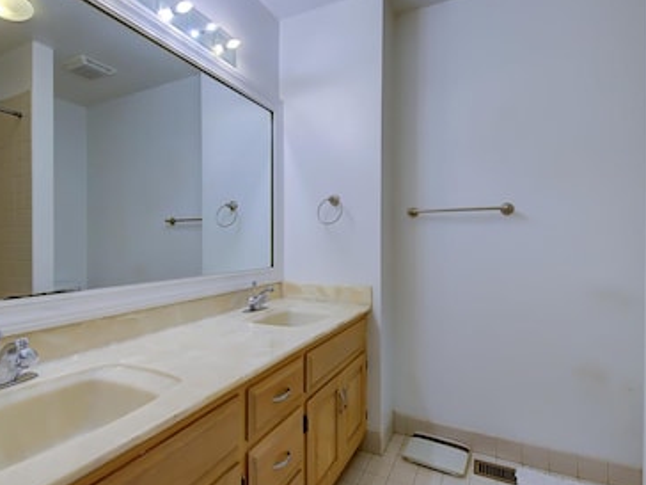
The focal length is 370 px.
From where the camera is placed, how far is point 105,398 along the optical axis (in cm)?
90

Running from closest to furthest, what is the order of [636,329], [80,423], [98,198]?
[80,423], [98,198], [636,329]

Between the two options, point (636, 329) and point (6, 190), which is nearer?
point (6, 190)

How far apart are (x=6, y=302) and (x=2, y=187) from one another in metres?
0.33

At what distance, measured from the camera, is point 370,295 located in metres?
1.96

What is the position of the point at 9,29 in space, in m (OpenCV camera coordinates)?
(-0.89, -0.60, 0.95)

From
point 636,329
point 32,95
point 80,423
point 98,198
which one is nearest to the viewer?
point 80,423

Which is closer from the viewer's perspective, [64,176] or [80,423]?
[80,423]

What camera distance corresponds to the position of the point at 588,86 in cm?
184

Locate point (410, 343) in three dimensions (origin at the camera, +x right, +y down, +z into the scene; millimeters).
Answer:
(460, 566, 2141)

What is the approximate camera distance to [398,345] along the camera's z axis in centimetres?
217

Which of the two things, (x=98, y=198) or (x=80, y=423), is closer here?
(x=80, y=423)

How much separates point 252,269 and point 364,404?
34.8 inches

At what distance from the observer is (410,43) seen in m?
2.14

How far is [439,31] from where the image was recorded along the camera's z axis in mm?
2088

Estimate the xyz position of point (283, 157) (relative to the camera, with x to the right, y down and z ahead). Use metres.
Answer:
(-0.26, -0.50, 2.16)

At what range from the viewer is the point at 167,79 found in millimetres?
1477

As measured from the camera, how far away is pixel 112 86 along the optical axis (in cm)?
128

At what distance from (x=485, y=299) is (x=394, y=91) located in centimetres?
123

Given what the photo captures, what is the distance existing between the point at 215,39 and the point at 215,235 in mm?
893

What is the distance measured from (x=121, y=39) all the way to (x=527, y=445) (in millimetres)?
2521

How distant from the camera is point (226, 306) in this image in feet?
5.64

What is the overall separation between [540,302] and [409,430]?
974mm
